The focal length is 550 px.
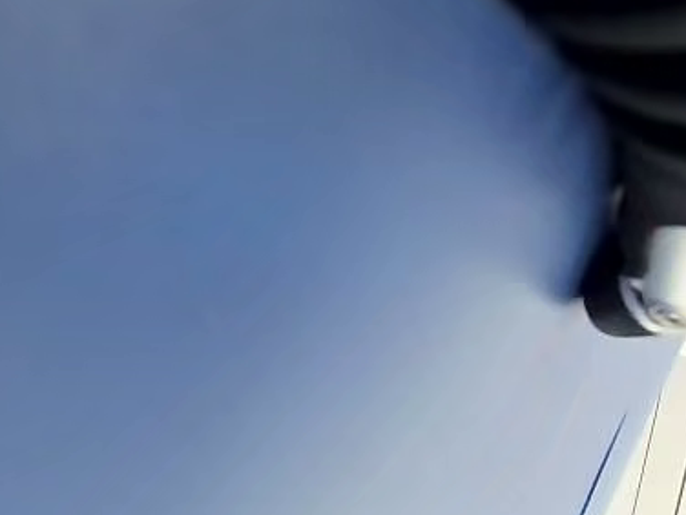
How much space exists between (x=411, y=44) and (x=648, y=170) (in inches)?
1.80

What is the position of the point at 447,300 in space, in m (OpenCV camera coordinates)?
(0.022, 0.009, 0.119)

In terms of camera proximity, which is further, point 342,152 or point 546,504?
point 546,504

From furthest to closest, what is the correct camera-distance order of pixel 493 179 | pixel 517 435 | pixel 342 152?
pixel 517 435, pixel 493 179, pixel 342 152

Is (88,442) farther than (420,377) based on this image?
No

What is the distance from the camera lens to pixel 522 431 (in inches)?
5.79

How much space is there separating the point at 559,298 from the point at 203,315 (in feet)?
0.325

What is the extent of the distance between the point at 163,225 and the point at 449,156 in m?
0.055

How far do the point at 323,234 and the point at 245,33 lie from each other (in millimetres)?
34

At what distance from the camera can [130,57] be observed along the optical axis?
0.061 m

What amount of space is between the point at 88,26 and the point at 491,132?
7.4 cm

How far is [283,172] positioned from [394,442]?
70mm

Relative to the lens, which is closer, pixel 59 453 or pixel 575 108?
pixel 59 453

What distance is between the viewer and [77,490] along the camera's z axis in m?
0.074

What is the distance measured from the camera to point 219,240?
0.076 m

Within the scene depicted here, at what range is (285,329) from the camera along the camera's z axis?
0.297 ft

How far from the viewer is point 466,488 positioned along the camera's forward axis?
5.56 inches

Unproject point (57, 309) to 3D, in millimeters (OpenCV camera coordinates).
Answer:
(-35, 6, 66)

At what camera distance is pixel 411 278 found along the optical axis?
10.9 cm

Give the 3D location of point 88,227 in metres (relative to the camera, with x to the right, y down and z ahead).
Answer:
(-0.030, -0.004, 0.065)

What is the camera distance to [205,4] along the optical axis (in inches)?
2.48

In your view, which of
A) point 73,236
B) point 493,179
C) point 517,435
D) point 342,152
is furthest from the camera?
point 517,435

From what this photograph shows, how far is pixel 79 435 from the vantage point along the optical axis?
0.236 feet
